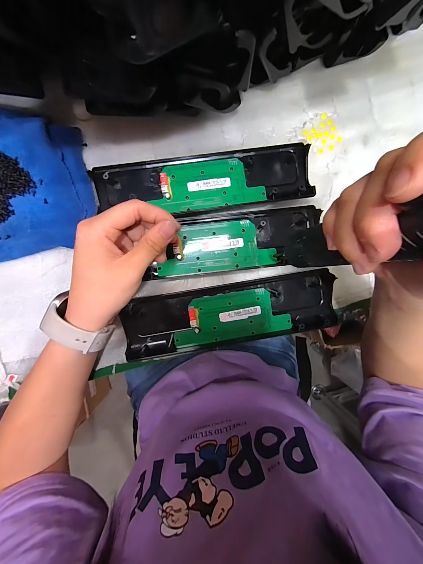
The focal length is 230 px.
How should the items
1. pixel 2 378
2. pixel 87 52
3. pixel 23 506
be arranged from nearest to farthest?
pixel 87 52
pixel 23 506
pixel 2 378

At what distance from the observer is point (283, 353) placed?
1.563 ft

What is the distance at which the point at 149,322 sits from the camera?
271 millimetres

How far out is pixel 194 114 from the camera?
269 millimetres

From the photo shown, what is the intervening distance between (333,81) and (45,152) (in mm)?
348

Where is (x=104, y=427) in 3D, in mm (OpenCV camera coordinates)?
(-480, 653, 1035)

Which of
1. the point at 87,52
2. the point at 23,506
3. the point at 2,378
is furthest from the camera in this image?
the point at 2,378

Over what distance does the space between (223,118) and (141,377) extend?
45.1cm

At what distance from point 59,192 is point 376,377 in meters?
0.433

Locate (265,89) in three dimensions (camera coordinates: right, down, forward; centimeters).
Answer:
(6.4, -22.9, 27.5)

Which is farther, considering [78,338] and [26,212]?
[26,212]

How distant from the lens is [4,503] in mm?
219

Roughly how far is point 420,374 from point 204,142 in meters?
0.350

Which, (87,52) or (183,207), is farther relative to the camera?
(183,207)

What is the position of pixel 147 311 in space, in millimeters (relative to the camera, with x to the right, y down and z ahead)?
(-75, 35, 271)

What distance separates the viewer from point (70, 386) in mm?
219

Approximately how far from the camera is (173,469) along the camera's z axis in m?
0.229

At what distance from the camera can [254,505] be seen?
0.623 ft

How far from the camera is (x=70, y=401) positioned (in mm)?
230

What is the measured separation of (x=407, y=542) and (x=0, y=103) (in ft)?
1.768

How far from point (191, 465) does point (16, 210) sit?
334mm

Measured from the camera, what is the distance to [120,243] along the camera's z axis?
0.215 m

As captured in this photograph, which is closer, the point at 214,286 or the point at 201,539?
the point at 201,539
